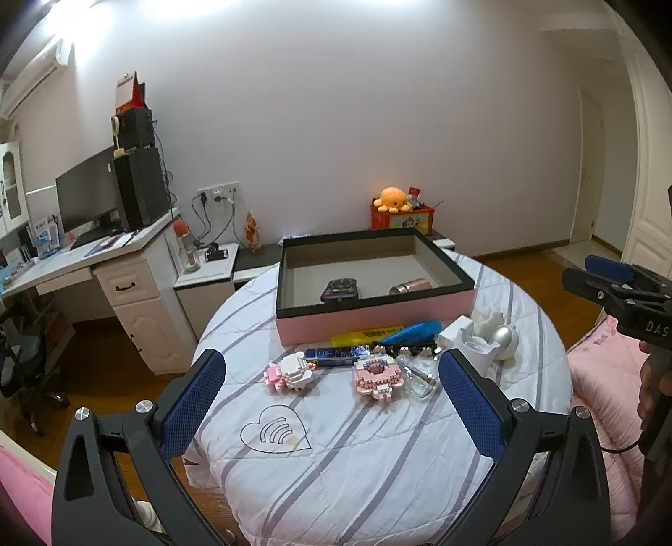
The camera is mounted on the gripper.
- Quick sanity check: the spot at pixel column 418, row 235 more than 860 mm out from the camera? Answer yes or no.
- No
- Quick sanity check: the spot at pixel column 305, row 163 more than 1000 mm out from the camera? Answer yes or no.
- Yes
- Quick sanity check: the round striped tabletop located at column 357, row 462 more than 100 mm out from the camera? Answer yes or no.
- Yes
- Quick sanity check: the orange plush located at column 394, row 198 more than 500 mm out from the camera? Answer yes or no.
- Yes
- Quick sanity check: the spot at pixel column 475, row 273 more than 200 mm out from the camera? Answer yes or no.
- Yes
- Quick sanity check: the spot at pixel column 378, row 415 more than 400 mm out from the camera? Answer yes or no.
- No
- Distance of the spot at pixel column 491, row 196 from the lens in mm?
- 1634 mm
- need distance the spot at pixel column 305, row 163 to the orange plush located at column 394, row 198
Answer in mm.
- 508 mm
